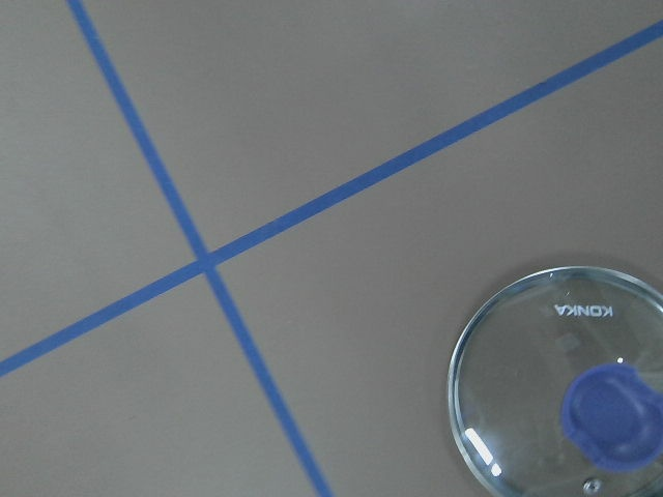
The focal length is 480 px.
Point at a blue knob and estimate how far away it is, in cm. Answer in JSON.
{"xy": [611, 409], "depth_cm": 27.6}
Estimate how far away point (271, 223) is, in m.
0.34
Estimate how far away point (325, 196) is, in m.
0.34
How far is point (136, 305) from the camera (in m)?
0.35
